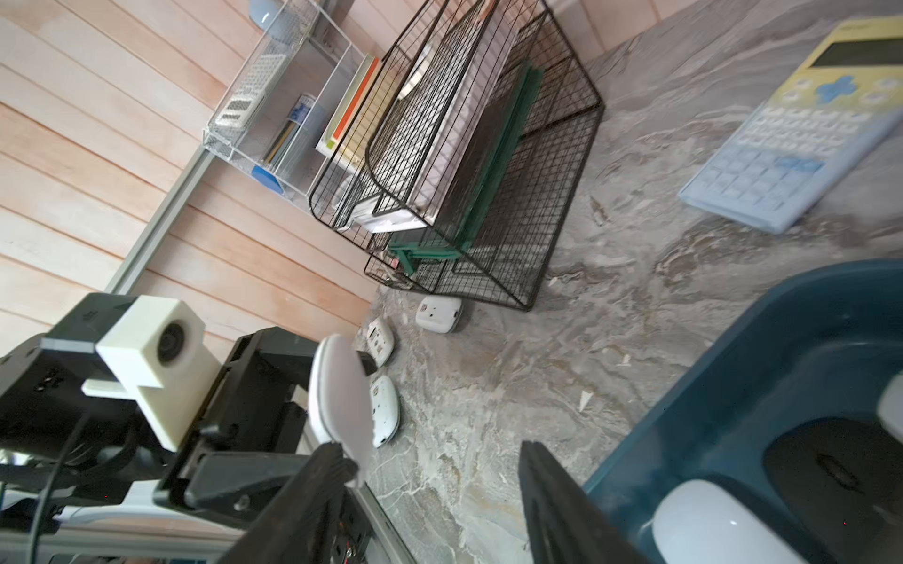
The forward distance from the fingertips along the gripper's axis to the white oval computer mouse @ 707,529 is 4.2 cm.
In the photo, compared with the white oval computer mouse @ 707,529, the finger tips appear higher.
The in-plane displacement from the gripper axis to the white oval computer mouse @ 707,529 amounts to 15.9 cm to the right and 11.6 cm down.
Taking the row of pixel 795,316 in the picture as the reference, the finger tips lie below it.
